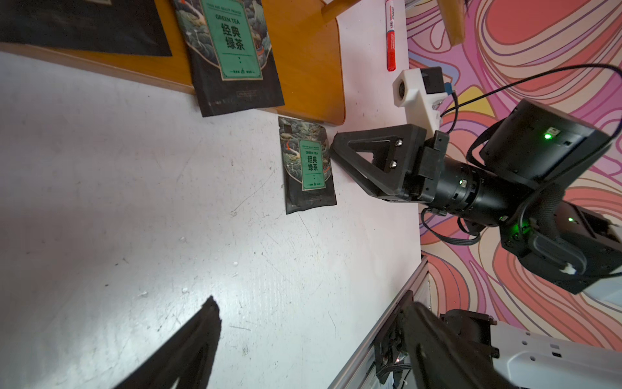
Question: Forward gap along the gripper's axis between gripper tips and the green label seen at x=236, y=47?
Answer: 12.1 centimeters

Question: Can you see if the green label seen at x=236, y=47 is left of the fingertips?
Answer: Yep

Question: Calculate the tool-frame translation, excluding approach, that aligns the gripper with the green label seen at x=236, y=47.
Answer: 5.4 centimeters left, 10.4 centimeters up

